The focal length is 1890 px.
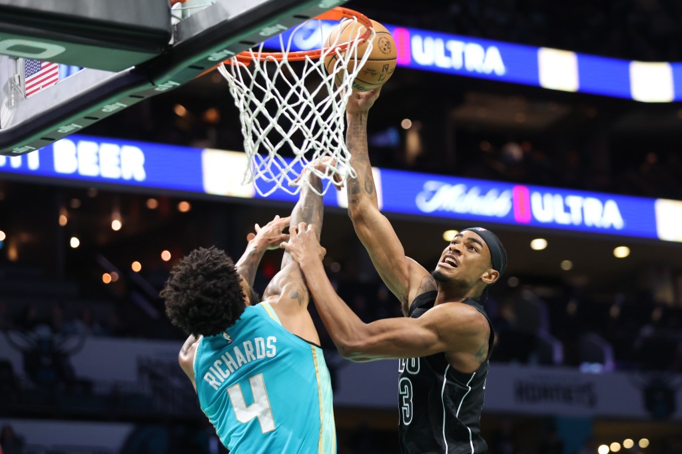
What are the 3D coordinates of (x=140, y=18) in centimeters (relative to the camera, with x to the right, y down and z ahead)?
(-59, -61, 554)

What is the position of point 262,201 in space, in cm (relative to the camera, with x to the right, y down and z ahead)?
(-100, -33, 2419)

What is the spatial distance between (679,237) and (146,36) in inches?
949

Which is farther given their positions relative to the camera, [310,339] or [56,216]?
[56,216]

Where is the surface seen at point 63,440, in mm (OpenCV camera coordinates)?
(-3000, 2309, 20407)

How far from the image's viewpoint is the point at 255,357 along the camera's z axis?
20.9 feet

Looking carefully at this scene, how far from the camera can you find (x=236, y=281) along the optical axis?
20.7 ft

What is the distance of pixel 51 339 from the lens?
2137cm

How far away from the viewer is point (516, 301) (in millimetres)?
29216

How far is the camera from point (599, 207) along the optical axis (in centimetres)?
2853

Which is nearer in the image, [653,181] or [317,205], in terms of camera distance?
[317,205]

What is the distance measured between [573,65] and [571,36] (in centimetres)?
230

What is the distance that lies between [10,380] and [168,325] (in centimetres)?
392

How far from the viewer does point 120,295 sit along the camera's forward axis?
2552 centimetres

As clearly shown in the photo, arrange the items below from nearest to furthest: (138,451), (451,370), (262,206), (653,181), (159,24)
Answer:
(159,24) → (451,370) → (138,451) → (262,206) → (653,181)

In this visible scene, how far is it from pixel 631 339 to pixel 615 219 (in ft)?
6.46

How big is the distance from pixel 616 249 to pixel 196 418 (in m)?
14.4

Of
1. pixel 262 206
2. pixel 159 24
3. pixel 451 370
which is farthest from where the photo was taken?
pixel 262 206

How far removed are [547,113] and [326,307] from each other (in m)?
30.9

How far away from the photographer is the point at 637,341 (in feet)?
94.7

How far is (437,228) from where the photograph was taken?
32.3m

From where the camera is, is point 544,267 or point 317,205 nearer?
point 317,205

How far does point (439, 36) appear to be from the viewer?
27508 millimetres
